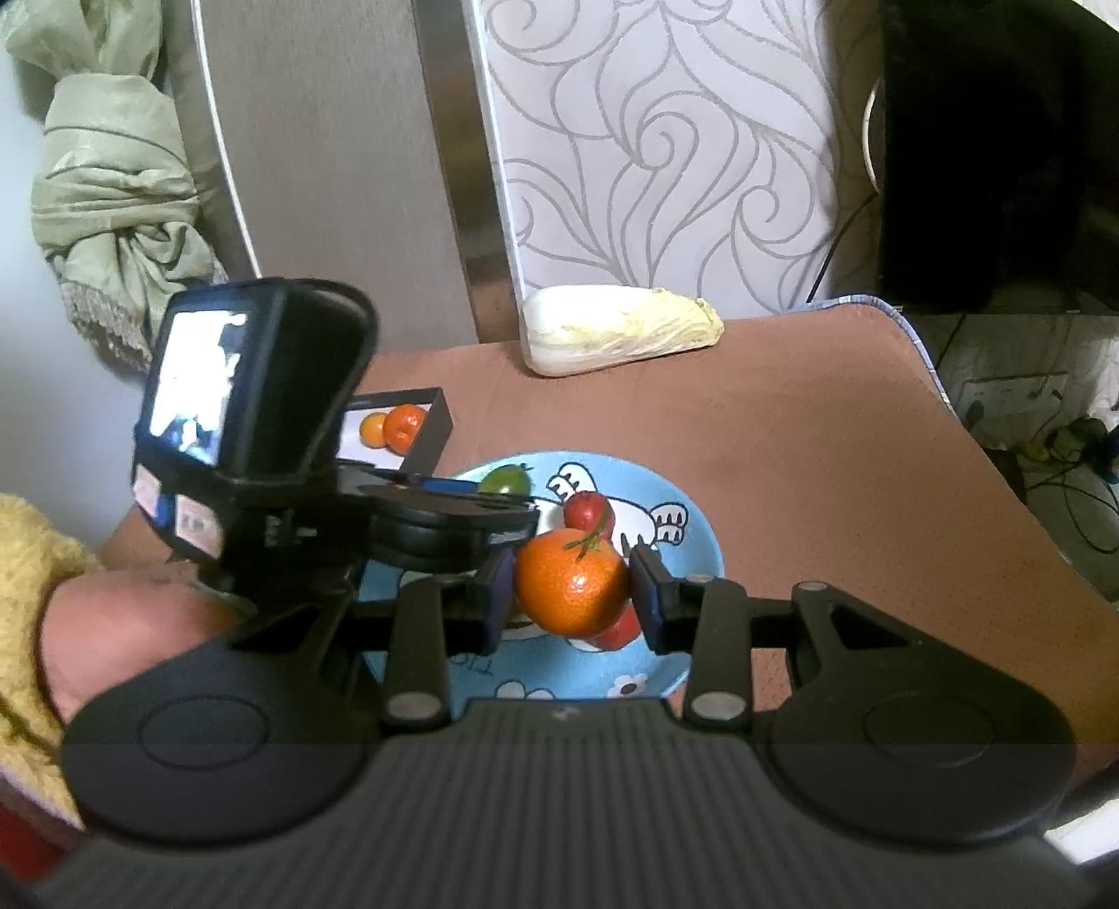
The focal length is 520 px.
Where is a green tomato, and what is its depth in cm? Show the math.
Position in the image: (510, 477)
Opposite edges: (485, 477), (530, 480)
Span in pixels = sqrt((530 - 485)**2 + (480 - 477)**2) = 45 px
Real span ~ 2.5 cm
Depth = focal length * real span / span in pixels = 520 * 2.5 / 45 = 28.9 cm
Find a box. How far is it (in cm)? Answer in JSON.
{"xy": [425, 452], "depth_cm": 38.7}
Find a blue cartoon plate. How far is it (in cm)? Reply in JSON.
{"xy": [533, 664], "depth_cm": 25.3}
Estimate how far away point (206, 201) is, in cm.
50.1
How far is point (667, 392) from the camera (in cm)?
45.5
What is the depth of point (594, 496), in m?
0.31
